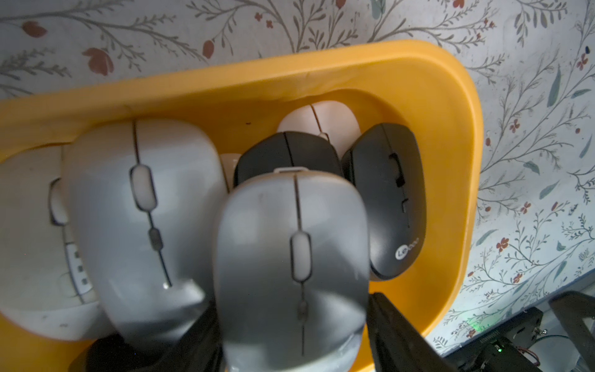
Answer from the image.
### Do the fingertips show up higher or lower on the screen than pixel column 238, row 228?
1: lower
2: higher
1

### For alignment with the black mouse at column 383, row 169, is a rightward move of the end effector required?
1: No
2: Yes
2

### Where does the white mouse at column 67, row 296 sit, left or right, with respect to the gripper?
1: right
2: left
2

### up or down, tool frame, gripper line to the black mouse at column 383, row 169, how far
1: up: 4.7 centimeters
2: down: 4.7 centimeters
1

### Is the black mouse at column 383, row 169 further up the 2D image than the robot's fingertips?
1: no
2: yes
2

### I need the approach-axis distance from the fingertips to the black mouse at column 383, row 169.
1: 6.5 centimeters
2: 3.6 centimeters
2

